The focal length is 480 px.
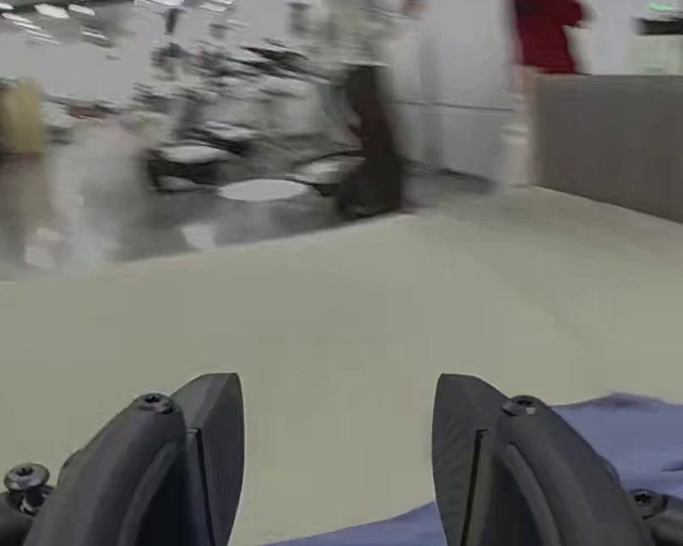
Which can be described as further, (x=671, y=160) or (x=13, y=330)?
(x=671, y=160)

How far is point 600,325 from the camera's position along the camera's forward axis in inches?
25.35

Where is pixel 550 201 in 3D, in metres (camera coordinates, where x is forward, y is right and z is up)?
(1.256, 0.593, 0.184)

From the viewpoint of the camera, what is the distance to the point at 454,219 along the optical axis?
1.201m

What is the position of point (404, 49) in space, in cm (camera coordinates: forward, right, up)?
(372.3, 55.2, 189.4)

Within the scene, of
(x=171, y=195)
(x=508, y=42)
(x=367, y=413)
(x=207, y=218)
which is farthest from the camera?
(x=171, y=195)

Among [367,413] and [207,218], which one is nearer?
[367,413]

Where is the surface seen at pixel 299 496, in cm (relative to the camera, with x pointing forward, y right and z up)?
(42.4, -3.9, -21.3)

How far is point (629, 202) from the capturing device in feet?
3.589

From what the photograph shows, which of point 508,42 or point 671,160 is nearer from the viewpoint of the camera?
point 671,160

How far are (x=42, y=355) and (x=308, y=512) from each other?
512 millimetres

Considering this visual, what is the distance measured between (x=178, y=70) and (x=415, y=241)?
3.214 meters

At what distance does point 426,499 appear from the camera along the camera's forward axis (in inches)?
16.10

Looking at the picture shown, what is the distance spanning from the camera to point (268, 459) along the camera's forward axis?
473 millimetres

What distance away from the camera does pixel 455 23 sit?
9.965 ft

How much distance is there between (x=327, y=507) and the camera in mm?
411

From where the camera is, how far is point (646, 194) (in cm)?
103.4

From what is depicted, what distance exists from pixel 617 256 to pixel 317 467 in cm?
72.2

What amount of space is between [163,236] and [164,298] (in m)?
2.120

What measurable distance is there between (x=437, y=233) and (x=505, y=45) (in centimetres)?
220.7

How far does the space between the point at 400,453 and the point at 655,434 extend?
0.269 metres

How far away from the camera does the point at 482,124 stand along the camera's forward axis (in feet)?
10.287

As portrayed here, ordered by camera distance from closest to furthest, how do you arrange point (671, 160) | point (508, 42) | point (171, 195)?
point (671, 160) < point (508, 42) < point (171, 195)
